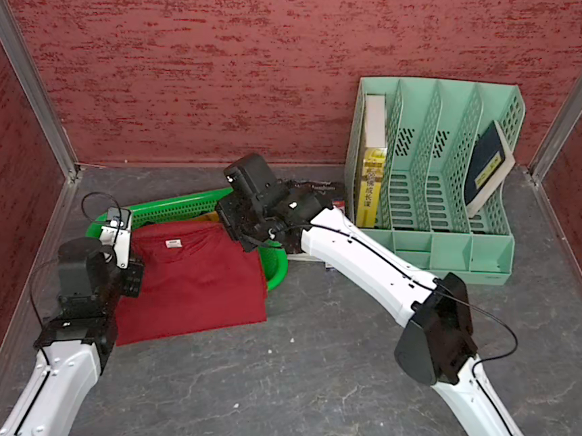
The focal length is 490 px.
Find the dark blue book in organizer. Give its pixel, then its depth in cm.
(491, 159), 104.8 cm
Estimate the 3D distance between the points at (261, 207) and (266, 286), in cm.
24.0
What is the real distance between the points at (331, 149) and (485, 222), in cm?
40.1
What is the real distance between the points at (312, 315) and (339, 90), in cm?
49.3
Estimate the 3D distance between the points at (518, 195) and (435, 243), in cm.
35.3
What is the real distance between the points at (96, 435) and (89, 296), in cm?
33.0
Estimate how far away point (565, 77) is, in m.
1.072
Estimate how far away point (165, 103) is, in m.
1.119
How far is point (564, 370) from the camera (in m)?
0.912
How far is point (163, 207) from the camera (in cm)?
103.9
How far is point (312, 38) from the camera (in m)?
0.993
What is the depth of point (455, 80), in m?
1.048
